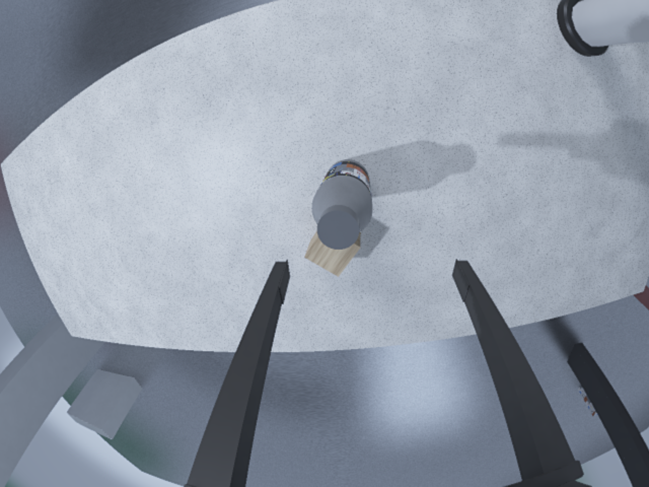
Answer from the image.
Operator: How big is the sideways gap from the hand to the bottle, and which way? Measure in centimeters.
Robot: Left by 1.8 cm.
Operator: What is the separation between the fingertips and the cube? Measure in centimeters.
Robot: 19.4 cm.
Operator: Between the spot at pixel (376, 93) and the spot at pixel (427, 13), which lies closer to the gripper fingers?
Robot: The spot at pixel (376, 93).
Operator: Give the lateral move that would center the gripper on the spot at pixel (539, 119). Measure in centimeters.
Robot: Right by 23.1 cm.
Operator: how far ahead of the gripper tips is the bottle along its axis
Measure in centimeters.
Robot: 9.0 cm.
